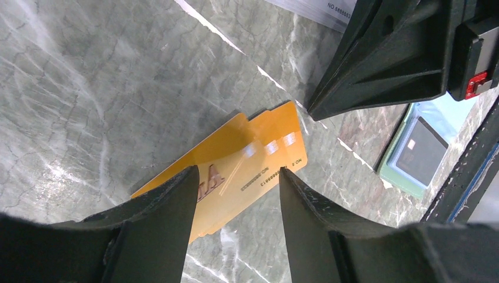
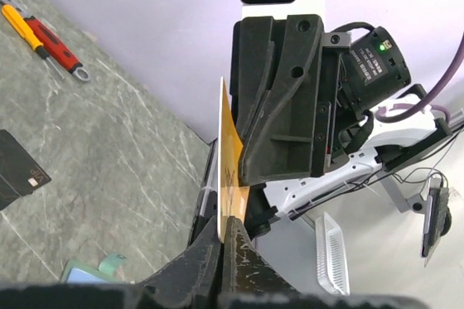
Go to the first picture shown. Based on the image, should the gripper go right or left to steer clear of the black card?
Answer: left
